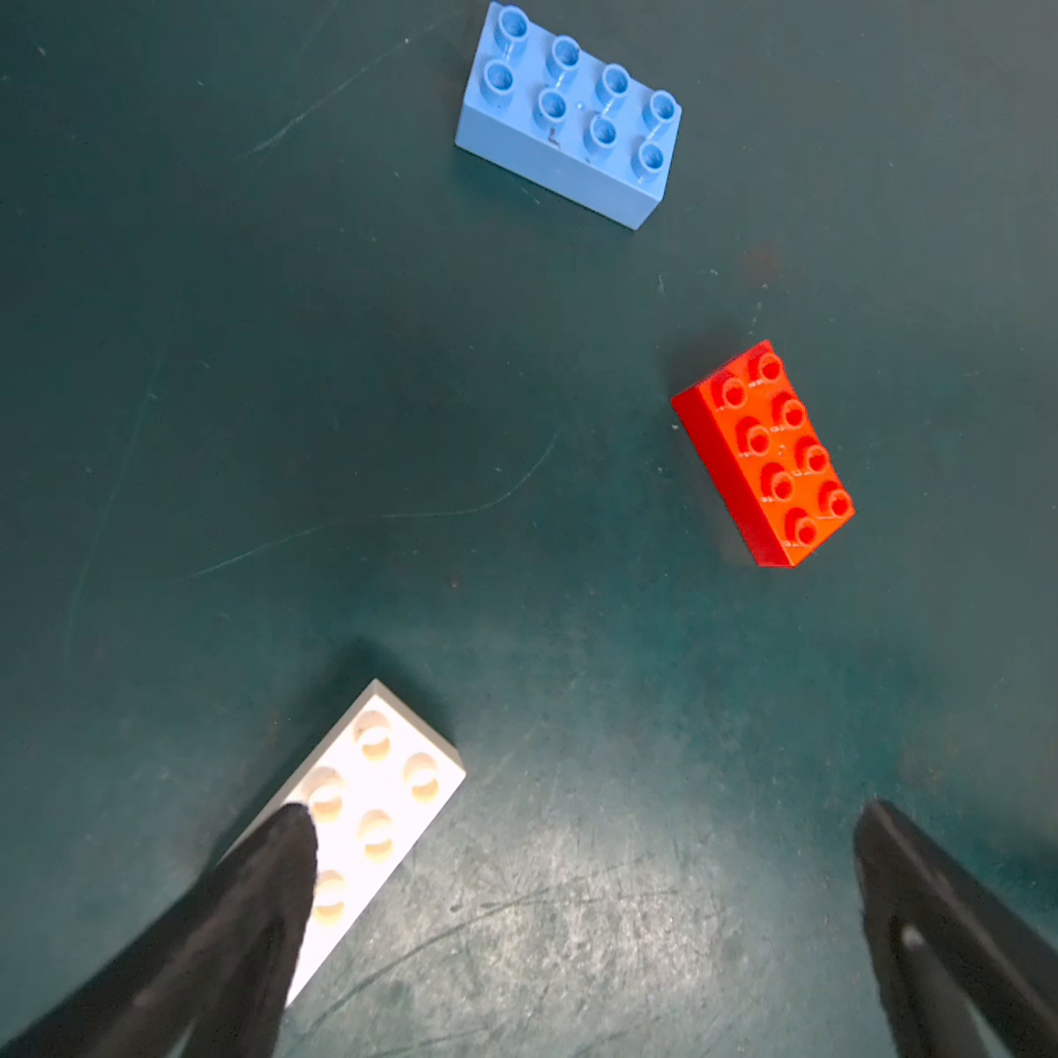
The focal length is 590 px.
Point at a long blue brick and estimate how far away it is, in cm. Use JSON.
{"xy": [560, 119], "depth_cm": 16.8}
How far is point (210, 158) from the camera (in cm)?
15.5
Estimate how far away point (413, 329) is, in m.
0.170
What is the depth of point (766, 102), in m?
0.217
